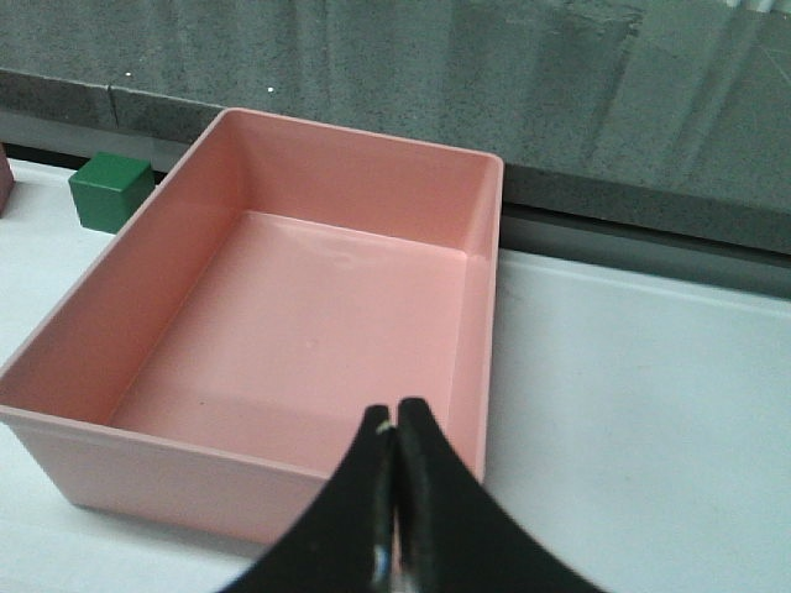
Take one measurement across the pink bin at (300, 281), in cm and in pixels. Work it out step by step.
Physical size ~ 23.9 cm
Edge pixels: (71, 292), (488, 368)
Size in pixels = sqrt((488 - 71)**2 + (368 - 292)**2) = 424 px
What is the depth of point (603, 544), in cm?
38.0
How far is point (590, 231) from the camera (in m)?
0.564
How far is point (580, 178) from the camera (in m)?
0.520
